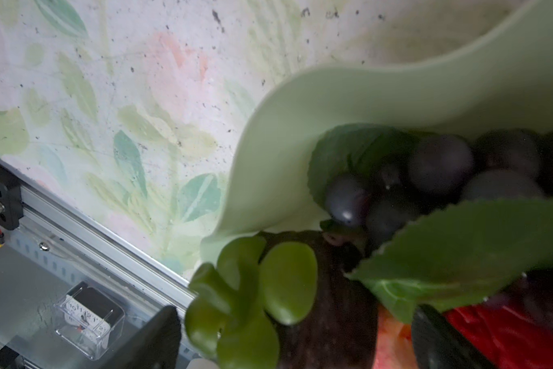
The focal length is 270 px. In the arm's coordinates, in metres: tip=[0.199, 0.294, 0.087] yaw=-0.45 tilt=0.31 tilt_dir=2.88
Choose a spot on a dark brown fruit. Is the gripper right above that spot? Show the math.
Dark brown fruit: at (327, 320)
Going straight down, the gripper lands at: (292, 321)
Error right in the picture ≈ 0.012 m
Error up in the picture ≈ 0.014 m
Picture right, in the arm's axes = (cos(yaw), sin(yaw)) = (cos(-0.45), sin(-0.45)) = (0.900, -0.435)
Picture up, in the arm's axes = (-sin(yaw), cos(yaw)) = (0.435, 0.900)
Move = error right × picture right + error up × picture up = 0.012 × (0.900, -0.435) + 0.014 × (0.435, 0.900) = (0.017, 0.007) m
New position = tip + move = (0.199, 0.294) + (0.017, 0.007) = (0.216, 0.301) m
Length of the move = √(0.017² + 0.007²) = 0.018 m
Lined up (within 0.02 m)? 0.018 < 0.02, so yes
